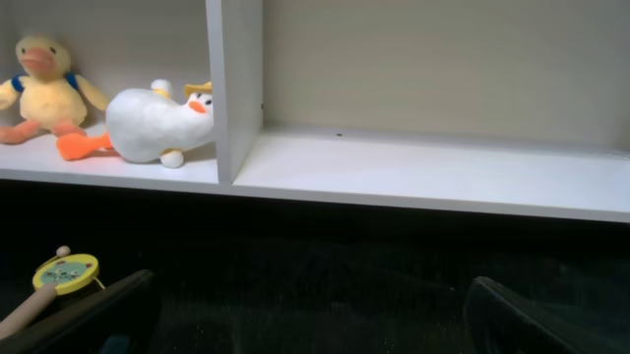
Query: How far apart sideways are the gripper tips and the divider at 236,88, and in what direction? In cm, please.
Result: Left by 7.8 cm.
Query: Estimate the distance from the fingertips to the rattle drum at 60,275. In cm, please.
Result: 30.8 cm.
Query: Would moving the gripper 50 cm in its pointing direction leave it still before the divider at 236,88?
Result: No.
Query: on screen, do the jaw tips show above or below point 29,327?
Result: Above.
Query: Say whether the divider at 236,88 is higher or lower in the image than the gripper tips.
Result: Higher.
